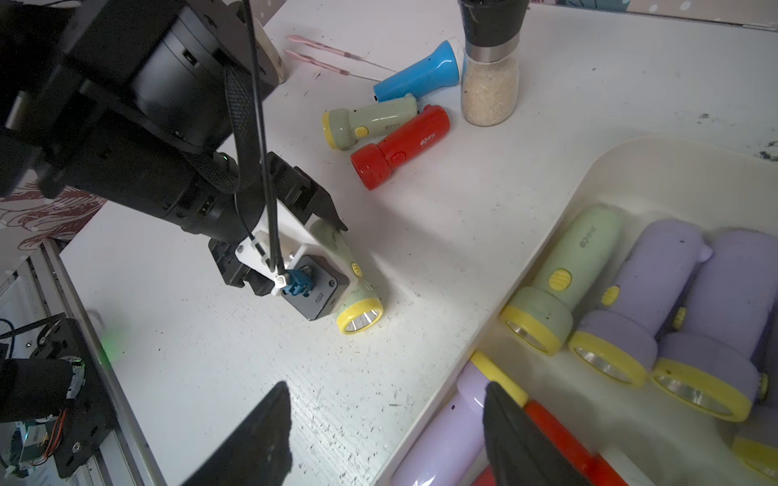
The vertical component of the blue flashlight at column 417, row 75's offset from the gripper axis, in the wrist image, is 4.2 inches up.
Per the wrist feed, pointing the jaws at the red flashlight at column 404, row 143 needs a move up.
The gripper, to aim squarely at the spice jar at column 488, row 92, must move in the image up.
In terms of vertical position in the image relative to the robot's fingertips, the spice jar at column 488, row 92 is further up.
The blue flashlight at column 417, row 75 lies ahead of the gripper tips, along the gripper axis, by 13.0 inches.
